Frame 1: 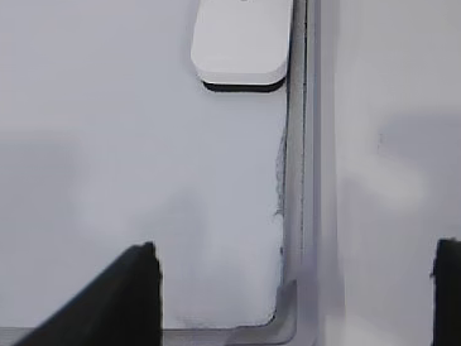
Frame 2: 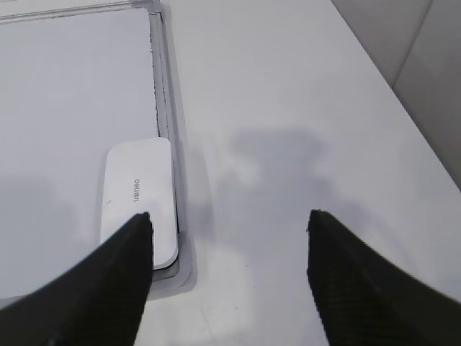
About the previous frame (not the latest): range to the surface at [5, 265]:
0.352 metres
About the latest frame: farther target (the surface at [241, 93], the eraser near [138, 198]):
the surface at [241, 93]
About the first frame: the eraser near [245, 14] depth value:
0.400 metres
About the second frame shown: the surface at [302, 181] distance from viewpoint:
0.365 metres
